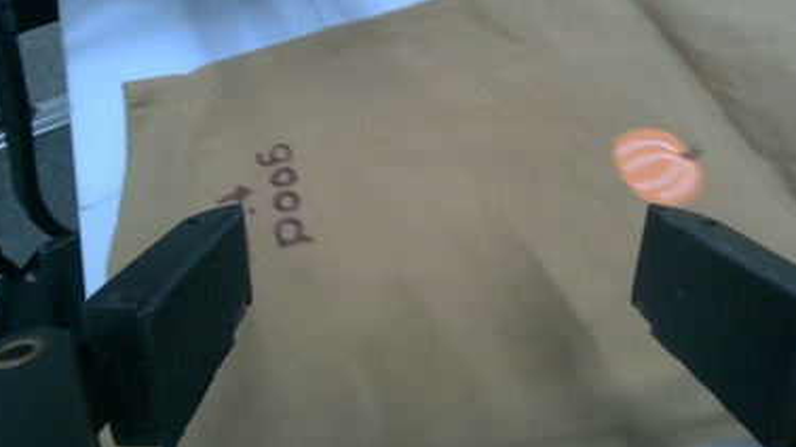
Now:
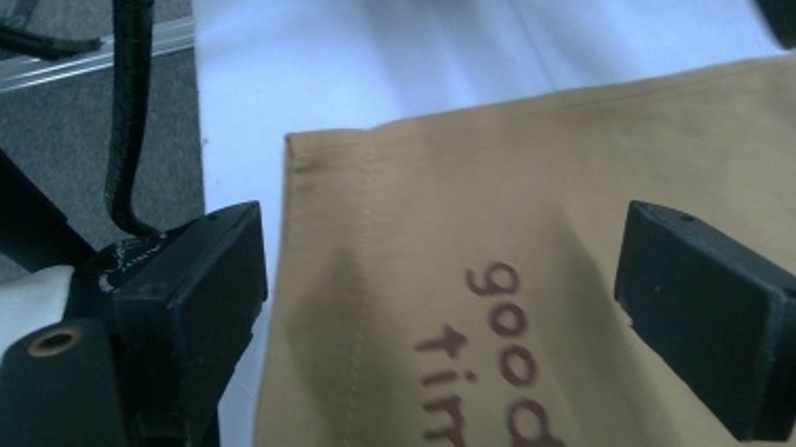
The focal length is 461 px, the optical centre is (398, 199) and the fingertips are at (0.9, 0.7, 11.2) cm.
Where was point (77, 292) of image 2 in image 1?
[5, 288]
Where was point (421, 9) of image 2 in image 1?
out of view
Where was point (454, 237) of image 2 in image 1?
[247, 133]
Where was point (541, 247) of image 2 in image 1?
[308, 130]
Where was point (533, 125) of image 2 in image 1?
[302, 54]
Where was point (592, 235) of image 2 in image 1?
[344, 117]
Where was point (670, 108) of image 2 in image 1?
[399, 29]
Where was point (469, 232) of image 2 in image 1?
[258, 129]
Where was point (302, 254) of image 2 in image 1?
[140, 161]
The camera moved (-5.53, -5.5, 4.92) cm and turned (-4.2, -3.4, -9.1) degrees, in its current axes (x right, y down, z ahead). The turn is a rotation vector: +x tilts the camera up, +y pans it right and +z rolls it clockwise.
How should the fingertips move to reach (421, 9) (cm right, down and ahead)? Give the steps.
Match in image 1: out of view, so can't triangulate
Estimated depth ≈ 15.4 cm
Right of the camera = (x - centre x) · depth / focal length = (421 - 398) · 15.4 / 461 = 0.8 cm
Down from the camera = (y - centre y) · depth / focal length = (9 - 199) · 15.4 / 461 = -6.3 cm
From the fingertips = (right, down, depth) - fingertips = (0.8, -6.3, 15.4) - (0.9, 0.7, 11.2) = (-0.1, -7.0, 4.2) cm
Would the fingertips close on that exact spot? no
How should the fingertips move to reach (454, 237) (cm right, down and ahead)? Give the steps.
Match in image 1: (247, 133)
Lens distortion: small
Without the rotation = (247, 133) rotated by (4.2, 3.4, 9.1) degrees = (290, 79)
Disparity in x = 290 - 454 = -164 px
Pixels from centre = 290 - 398 = -108 px
Depth = (focal length · move right - pixels from centre · move ahead) / disparity = (461 · (-5.53) - (-108) · 4.92) / (-164) = (-2549.33 - (-531.36)) / (-164) = -2017.97 / (-164) = 12.3 cm
Right of the camera = (x - centre x) · depth / focal length = (454 - 398) · 12.3 / 461 = 1.5 cm
Down from the camera = (y - centre y) · depth / focal length = (237 - 199) · 12.3 / 461 = 1.0 cm
From the fingertips = (right, down, depth) - fingertips = (1.5, 1.0, 12.3) - (0.9, 0.7, 11.2) = (0.6, 0.3, 1.1) cm
Would the fingertips close on that exact spot? maybe
